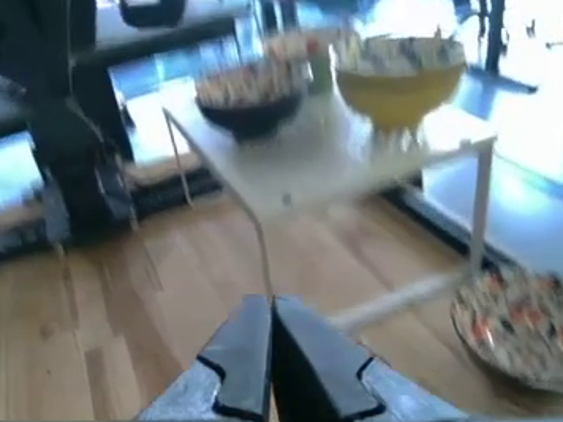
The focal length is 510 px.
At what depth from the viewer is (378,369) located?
73mm

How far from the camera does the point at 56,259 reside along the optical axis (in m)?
0.654

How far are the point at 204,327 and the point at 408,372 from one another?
20.1 cm

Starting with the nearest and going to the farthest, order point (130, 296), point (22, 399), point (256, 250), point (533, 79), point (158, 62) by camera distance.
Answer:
point (22, 399), point (130, 296), point (256, 250), point (158, 62), point (533, 79)

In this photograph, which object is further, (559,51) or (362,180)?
(559,51)

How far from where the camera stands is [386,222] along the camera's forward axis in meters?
0.649

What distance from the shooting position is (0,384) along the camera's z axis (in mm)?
477

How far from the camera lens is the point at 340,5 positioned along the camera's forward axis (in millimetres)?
2426

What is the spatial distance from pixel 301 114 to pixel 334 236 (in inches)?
6.21

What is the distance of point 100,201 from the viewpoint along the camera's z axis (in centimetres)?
69.0

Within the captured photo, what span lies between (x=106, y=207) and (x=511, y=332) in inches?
20.12

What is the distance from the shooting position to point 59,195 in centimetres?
72.6

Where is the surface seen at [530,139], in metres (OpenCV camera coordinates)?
(1.183, -0.339, 2.609)

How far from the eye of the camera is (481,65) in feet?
11.436

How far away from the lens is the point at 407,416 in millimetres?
60

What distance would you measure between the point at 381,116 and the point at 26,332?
43.7cm

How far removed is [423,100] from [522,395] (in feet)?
0.828

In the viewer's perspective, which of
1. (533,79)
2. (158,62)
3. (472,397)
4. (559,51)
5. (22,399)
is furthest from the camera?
(559,51)

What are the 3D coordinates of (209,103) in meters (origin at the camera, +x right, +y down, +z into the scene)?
(-0.069, -0.102, 0.484)

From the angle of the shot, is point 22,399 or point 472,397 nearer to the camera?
point 472,397

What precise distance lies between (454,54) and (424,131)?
7.0 centimetres

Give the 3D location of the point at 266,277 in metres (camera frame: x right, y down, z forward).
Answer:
(-0.014, 0.057, 0.439)

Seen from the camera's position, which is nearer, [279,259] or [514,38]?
[279,259]
